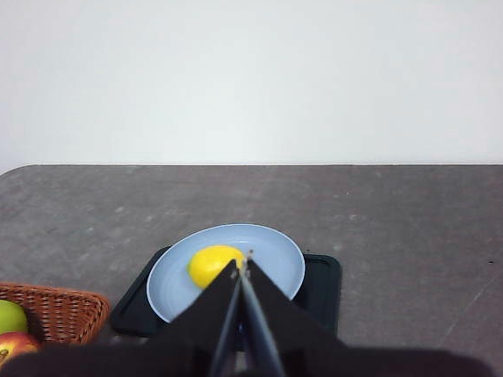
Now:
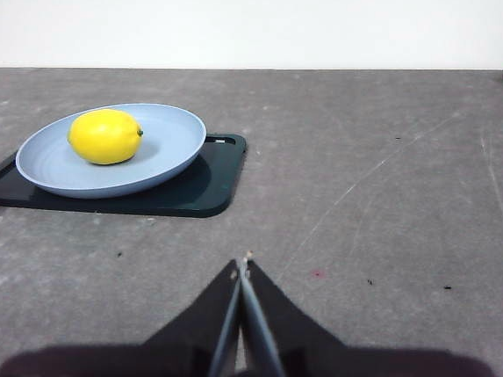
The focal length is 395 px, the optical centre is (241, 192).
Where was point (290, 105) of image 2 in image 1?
[376, 214]
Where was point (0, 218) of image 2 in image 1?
hidden
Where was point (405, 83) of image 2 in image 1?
[492, 184]
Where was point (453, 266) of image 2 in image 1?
out of view
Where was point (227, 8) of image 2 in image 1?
[309, 114]
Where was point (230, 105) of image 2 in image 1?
[317, 214]
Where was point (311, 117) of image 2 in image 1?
[399, 231]
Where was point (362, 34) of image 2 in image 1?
[443, 133]
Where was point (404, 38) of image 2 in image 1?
[487, 136]
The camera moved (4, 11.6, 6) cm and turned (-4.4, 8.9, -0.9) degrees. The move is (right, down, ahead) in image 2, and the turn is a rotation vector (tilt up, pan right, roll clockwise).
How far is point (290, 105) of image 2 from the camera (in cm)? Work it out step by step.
In image 1: (376, 214)
Lens distortion: small
Corrected for the turn = (376, 214) rotated by (4.4, -8.9, 0.9) degrees = (310, 185)
Disparity in y = 185 - 105 = 80 px
Pixels from centre = 185 - 192 = -7 px
Depth = (focal length × move down - pixels from centre × move ahead) / disparity = (395 × 11.6 - (-7) × 6) / 80 = (4582 - (-42)) / 80 = 4624 / 80 = 57.8 cm
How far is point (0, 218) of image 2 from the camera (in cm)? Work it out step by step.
In image 1: hidden, so can't triangulate
Depth ≈ 37.3 cm
